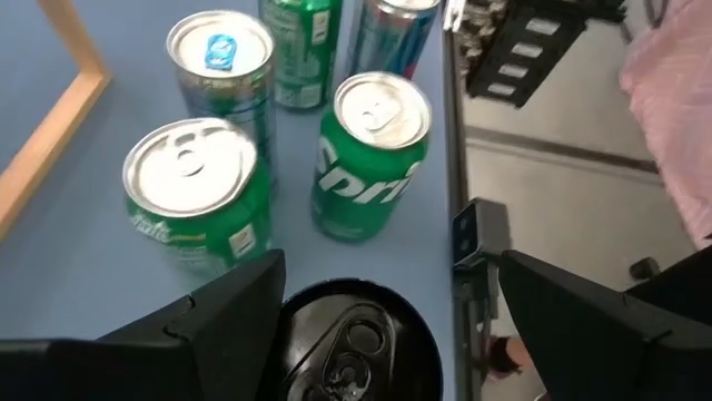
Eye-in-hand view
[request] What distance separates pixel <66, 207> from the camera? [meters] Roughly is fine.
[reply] Somewhere near 0.25 m.
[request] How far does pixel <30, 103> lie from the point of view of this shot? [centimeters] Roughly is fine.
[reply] Roughly 28 cm from the viewpoint.
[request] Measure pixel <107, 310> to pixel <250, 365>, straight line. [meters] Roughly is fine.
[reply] About 0.20 m.
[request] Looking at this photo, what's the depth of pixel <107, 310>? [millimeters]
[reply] Around 227 mm.
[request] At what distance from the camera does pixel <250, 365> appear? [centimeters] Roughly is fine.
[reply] It's about 8 cm away.
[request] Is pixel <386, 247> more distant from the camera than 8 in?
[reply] yes
